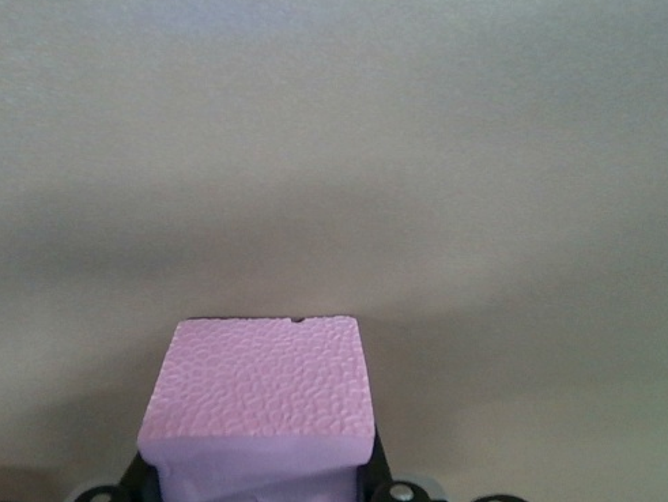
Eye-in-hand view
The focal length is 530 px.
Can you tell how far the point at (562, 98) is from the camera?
~15.9 cm
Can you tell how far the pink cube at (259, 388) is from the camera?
~13.9 cm
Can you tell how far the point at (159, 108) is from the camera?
~15.4 cm
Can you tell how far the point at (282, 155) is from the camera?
~16.0 cm
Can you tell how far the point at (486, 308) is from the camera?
~18.0 cm
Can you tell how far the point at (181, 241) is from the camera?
~16.7 cm
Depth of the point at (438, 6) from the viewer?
~14.9 cm
